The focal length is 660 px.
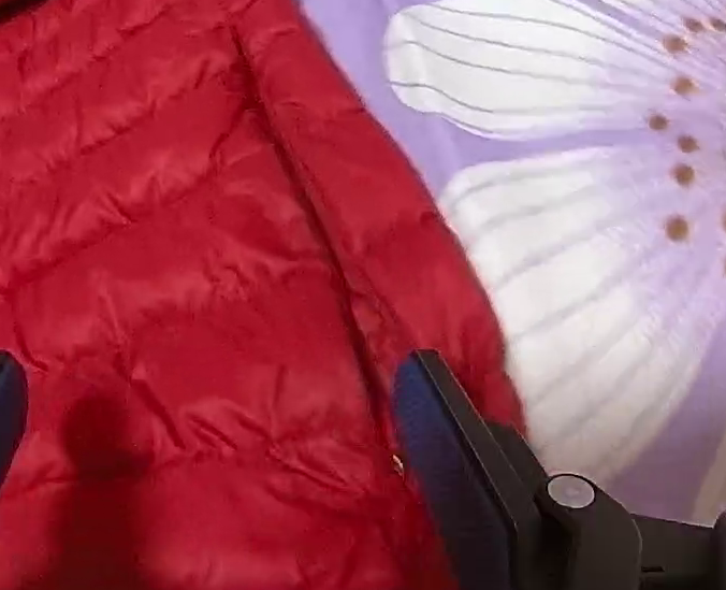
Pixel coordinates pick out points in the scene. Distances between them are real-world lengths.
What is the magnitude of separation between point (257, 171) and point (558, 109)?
0.082 metres

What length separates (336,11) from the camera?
20.3 cm

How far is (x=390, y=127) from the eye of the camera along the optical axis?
175 millimetres

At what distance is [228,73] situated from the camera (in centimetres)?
17.7

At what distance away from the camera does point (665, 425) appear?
12.5cm

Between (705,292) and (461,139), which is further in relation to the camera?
(461,139)

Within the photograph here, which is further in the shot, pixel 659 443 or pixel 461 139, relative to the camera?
pixel 461 139

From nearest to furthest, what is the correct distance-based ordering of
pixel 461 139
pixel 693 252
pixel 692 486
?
1. pixel 692 486
2. pixel 693 252
3. pixel 461 139

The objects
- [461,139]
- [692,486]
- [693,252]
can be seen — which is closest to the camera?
[692,486]

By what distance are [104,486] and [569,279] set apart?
111 mm

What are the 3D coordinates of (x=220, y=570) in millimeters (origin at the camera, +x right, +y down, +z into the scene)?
(-26, 56, 124)

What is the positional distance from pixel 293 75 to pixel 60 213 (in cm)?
7.5

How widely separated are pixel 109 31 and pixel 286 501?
160 millimetres

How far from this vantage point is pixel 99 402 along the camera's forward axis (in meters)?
0.143

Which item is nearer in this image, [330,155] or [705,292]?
[705,292]

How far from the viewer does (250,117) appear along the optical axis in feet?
0.558

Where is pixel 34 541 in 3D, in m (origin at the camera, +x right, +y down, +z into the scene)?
(-0.069, 0.058, 0.128)

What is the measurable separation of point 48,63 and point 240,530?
0.166 metres

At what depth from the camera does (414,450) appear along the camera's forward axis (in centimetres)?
11.1

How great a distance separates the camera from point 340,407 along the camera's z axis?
0.137 m

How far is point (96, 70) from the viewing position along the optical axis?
0.620ft

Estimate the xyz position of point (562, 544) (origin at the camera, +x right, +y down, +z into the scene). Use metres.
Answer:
(0.026, 0.032, 0.078)

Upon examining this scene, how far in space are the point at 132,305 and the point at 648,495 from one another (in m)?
0.123
